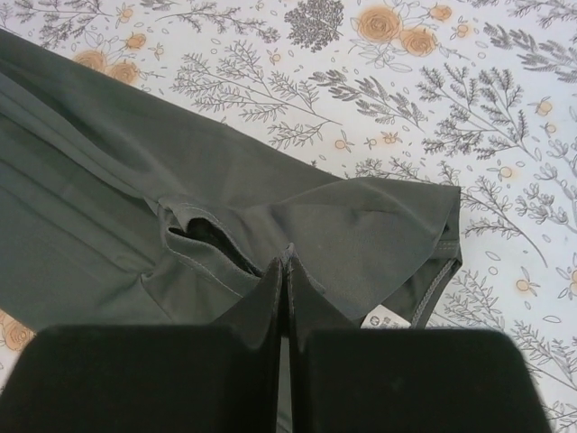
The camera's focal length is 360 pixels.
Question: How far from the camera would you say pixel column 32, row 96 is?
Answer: 331 mm

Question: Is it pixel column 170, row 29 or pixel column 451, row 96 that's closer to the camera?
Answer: pixel column 451, row 96

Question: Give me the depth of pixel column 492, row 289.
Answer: 262 mm

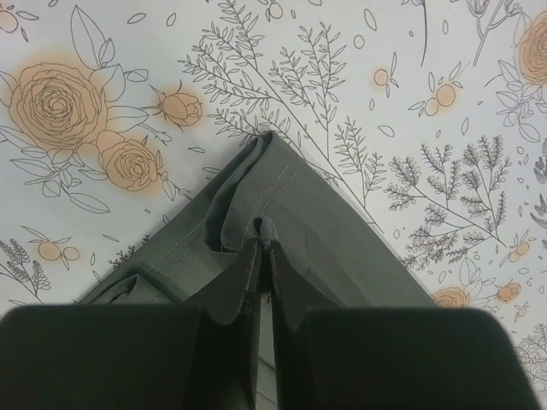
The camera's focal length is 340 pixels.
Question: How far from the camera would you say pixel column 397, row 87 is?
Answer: 182 mm

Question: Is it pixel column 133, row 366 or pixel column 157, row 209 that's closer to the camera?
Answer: pixel column 133, row 366

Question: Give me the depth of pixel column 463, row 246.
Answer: 232 mm

